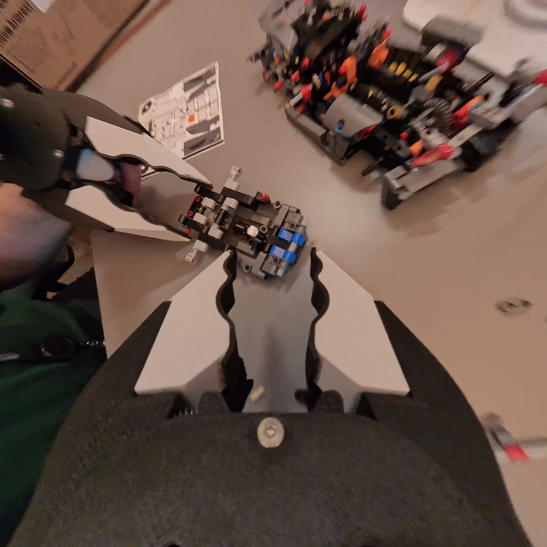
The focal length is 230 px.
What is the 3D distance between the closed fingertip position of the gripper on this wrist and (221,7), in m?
0.482

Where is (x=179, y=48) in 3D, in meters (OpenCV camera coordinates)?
(-0.159, -0.380, 0.386)

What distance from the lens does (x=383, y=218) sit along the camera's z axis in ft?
0.639

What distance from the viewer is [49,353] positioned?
24.2 cm

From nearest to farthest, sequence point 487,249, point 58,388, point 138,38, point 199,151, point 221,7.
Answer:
point 487,249 < point 58,388 < point 199,151 < point 221,7 < point 138,38

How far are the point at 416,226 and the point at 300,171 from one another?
4.83 inches

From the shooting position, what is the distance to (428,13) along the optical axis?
23.0 centimetres

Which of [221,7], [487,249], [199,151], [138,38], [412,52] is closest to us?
[487,249]

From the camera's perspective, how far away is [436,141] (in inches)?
5.72

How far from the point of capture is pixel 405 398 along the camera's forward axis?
0.060 metres

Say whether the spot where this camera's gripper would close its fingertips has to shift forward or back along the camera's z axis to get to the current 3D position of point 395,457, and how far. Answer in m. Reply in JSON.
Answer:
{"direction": "back", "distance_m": 0.107}

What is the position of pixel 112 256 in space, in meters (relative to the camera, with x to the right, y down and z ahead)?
(-0.210, -0.022, 0.300)

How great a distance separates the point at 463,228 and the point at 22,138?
0.347 meters

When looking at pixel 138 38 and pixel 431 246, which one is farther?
pixel 138 38

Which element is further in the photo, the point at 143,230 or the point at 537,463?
the point at 143,230

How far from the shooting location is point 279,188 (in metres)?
0.240

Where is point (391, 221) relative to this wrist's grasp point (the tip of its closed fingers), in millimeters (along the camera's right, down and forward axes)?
(98, -28, 39)

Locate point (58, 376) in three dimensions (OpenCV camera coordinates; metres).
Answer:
(-0.223, 0.107, 0.237)

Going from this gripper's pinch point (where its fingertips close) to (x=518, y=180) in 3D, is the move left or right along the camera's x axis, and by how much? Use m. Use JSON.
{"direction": "right", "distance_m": 0.179}

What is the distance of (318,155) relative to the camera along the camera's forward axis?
0.769 feet

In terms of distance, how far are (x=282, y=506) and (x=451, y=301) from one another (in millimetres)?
176

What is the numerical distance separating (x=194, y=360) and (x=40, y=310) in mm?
344

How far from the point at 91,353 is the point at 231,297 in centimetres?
27.6

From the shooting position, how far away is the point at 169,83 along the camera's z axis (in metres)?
0.367

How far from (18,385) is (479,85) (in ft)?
1.508

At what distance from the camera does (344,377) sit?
65 mm

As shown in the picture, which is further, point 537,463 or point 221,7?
point 221,7
